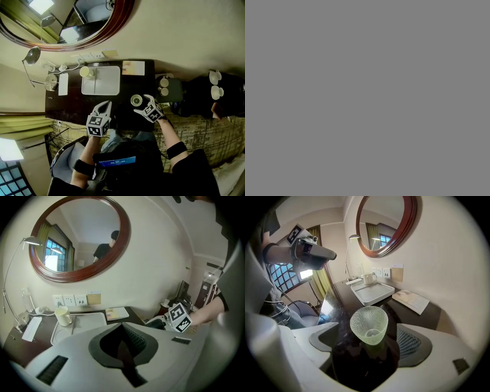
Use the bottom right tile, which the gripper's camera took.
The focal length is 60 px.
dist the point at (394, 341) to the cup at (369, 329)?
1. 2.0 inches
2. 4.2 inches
2. 4.2 inches
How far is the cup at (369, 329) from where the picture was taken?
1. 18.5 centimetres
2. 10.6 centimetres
2. 10.6 centimetres
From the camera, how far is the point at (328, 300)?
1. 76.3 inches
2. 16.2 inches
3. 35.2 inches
2. 16.2 inches
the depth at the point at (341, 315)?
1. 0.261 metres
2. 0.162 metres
1. 0.261 metres
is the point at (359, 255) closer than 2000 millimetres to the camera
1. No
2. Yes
2. Yes
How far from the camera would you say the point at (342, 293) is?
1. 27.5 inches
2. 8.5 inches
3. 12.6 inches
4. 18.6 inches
4. 18.6 inches
